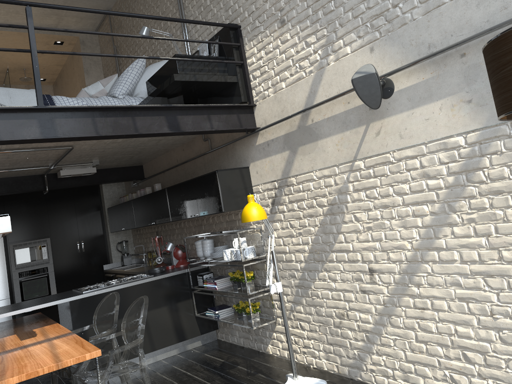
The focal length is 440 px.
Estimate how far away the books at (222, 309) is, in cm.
497.3
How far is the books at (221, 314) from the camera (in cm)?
496.7
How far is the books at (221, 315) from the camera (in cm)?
496.8
